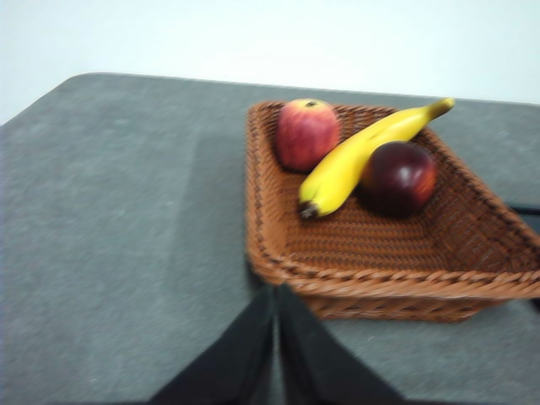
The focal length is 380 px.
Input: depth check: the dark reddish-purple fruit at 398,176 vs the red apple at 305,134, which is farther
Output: the red apple
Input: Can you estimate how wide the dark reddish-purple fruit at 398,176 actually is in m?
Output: 0.064 meters
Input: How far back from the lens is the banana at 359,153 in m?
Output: 0.370 meters
